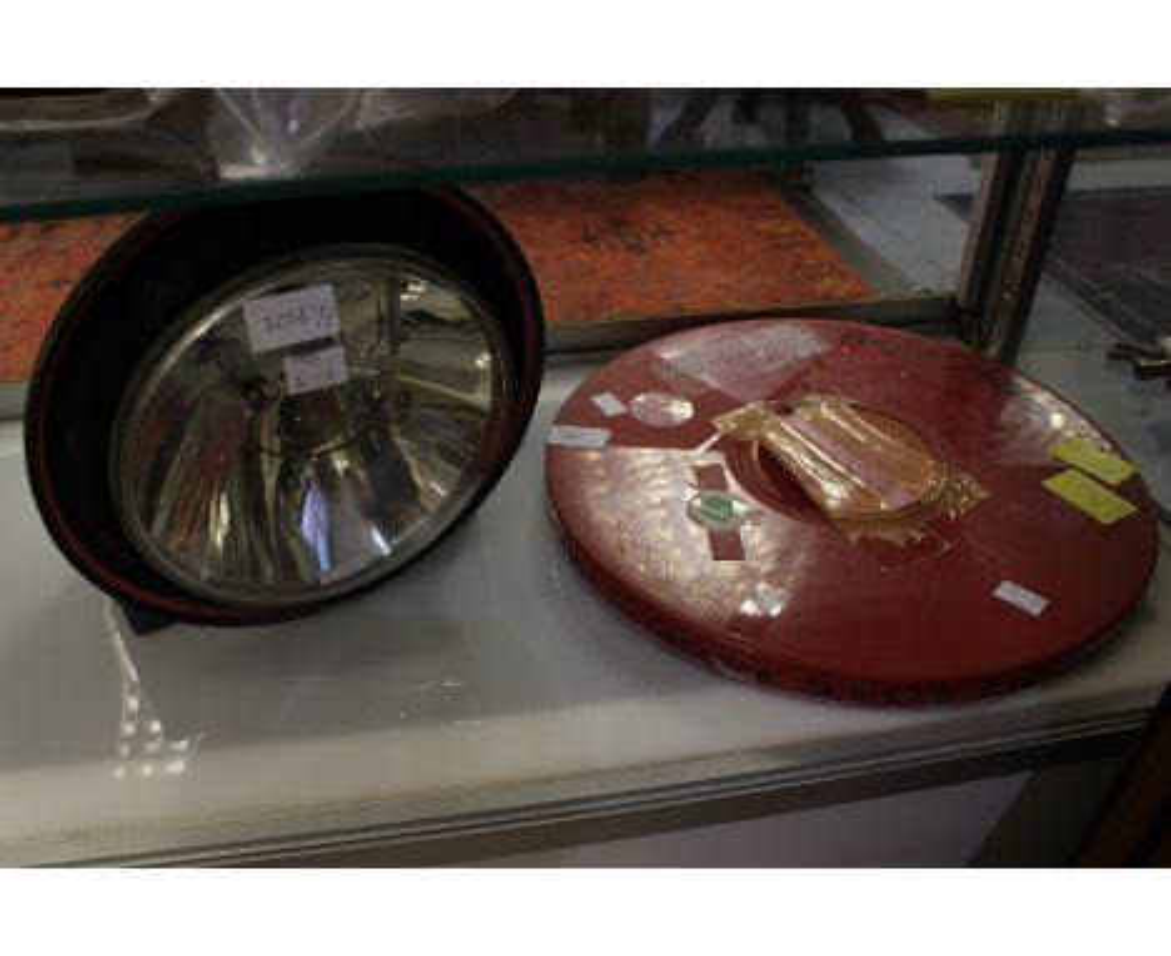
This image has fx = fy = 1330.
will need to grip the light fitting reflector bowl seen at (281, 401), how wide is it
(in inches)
10.6 inches.
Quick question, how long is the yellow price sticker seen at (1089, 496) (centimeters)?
5.3 centimeters.
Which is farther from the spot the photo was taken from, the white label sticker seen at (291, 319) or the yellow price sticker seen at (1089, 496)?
The yellow price sticker.
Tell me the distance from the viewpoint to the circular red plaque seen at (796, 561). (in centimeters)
72.6 centimeters.
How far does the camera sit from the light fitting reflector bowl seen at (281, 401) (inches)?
26.8 inches.
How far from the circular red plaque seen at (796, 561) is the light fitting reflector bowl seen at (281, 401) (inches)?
11.3 inches.
